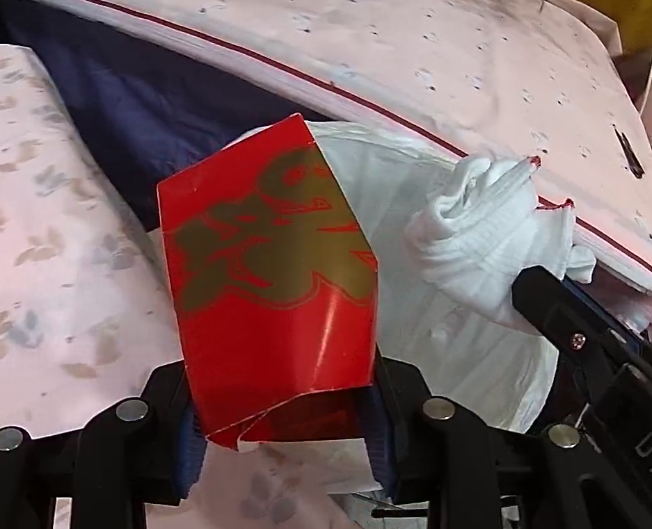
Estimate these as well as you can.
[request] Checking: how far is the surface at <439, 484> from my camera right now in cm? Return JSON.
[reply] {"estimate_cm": 6.6}
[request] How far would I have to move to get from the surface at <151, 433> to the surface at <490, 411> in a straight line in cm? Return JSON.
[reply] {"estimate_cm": 23.4}
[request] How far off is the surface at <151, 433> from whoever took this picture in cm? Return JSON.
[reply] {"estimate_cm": 7.4}
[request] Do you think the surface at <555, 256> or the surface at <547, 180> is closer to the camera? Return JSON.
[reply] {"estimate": "surface at <555, 256>"}
